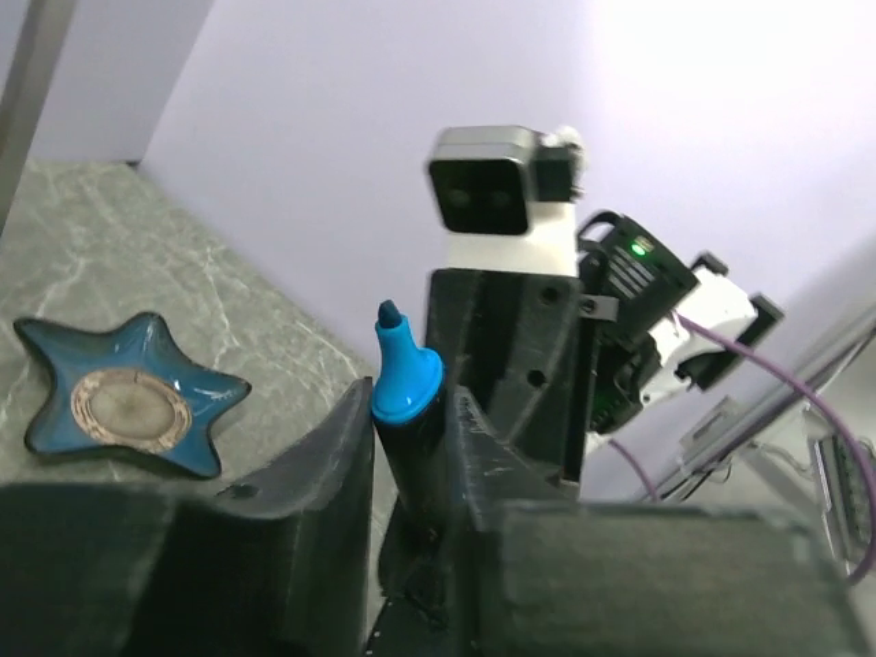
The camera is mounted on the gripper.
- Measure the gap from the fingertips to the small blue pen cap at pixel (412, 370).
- 1.7 centimeters.
